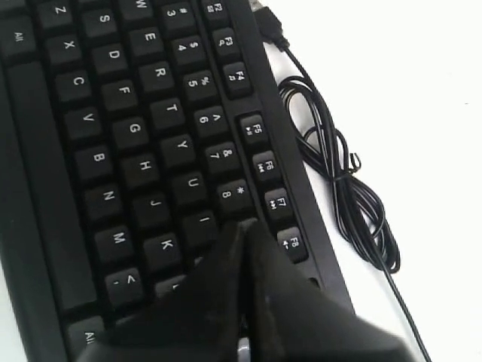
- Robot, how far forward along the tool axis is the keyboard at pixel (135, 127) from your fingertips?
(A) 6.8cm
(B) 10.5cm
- A
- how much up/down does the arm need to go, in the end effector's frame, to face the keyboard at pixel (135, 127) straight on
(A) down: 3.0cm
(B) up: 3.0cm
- B
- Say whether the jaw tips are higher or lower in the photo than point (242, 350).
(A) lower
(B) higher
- B
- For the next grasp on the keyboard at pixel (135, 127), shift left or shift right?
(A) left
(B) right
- A
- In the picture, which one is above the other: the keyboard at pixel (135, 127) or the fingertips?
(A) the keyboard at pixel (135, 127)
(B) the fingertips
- A
